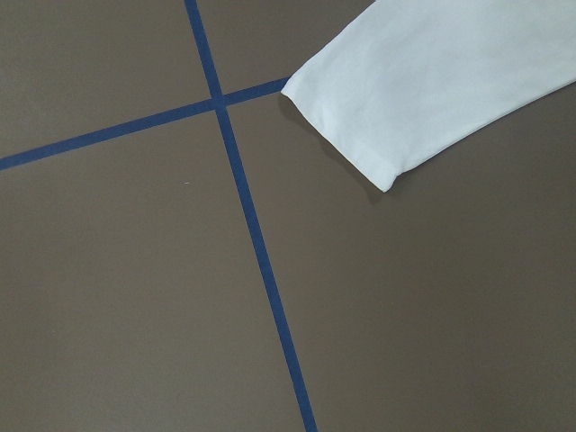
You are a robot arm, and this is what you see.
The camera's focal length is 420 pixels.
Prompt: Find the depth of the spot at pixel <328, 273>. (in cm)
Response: Maybe 36.6 centimetres.

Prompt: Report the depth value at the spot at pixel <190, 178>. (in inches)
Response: The spot at pixel <190, 178> sits about 14.3 inches away.

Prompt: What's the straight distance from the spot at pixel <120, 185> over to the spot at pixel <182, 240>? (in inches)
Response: roughly 2.8 inches

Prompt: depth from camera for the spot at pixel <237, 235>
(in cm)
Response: Around 36.5 centimetres.

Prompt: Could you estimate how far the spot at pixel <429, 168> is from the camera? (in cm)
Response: The camera is 36.3 centimetres from the spot at pixel <429, 168>.

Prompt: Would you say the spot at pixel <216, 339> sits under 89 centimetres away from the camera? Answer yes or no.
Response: Yes.

